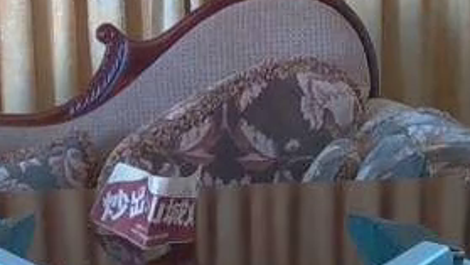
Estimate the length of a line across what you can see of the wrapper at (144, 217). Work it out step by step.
Real size ≈ 7.5 cm
Opposite edges: (139, 249), (152, 174)
Size in pixels = √((152 - 139)² + (249 - 174)²) = 76 px
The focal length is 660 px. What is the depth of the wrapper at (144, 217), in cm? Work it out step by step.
Depth = focal length × real size / size in pixels = 660 × 7.5 / 76 = 65.1 cm
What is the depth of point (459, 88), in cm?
255.4
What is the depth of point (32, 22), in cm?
251.3
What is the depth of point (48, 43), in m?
2.542
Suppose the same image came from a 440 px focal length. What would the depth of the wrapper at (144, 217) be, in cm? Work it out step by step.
Depth = focal length × real size / size in pixels = 440 × 7.5 / 76 = 43.4 cm
